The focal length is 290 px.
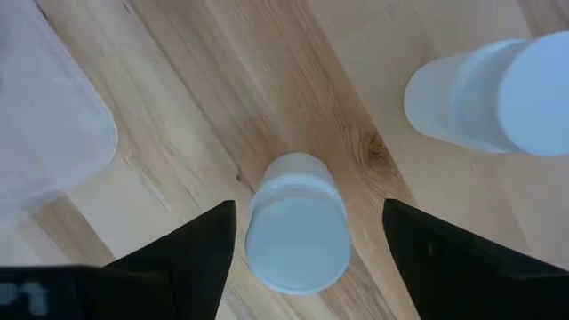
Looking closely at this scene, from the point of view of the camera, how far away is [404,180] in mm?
160

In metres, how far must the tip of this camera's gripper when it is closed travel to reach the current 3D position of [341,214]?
0.01

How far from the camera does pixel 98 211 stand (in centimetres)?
17.3

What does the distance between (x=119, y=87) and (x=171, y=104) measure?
30 mm

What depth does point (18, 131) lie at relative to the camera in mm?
164

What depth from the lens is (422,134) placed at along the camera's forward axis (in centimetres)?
15.5

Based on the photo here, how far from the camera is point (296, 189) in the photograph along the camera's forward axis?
10.1cm

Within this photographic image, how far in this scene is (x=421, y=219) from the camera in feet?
0.28

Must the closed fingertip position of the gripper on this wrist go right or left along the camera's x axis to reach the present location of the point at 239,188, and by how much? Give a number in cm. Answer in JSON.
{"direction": "left", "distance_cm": 3.7}

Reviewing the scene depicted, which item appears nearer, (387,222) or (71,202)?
(387,222)

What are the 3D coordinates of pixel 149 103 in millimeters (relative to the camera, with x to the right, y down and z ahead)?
(-75, -33, 158)

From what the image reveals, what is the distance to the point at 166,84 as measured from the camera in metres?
0.15

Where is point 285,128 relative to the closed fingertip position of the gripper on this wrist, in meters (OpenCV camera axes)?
(-0.010, -0.038, 0.048)

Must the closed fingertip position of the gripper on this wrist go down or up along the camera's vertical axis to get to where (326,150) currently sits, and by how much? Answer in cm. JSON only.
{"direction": "up", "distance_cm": 2.6}

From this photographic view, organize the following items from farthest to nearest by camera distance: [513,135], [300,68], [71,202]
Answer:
1. [71,202]
2. [300,68]
3. [513,135]

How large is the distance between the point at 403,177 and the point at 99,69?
17.7 centimetres

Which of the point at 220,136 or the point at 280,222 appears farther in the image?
the point at 220,136

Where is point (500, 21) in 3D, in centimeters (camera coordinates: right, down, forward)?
(10.7, -7.0, 14.2)

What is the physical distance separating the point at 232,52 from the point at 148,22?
0.153ft

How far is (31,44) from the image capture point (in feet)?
0.51

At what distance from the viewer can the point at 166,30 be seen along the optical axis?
14.9 centimetres

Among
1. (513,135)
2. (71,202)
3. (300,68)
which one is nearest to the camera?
(513,135)

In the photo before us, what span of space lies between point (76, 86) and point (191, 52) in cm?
6.9

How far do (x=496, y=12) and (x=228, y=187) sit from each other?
6.49 inches

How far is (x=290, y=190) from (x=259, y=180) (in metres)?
0.07

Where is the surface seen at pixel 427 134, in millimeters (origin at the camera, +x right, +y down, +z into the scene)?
(72, -14, 146)

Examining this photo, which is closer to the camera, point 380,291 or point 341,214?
point 341,214
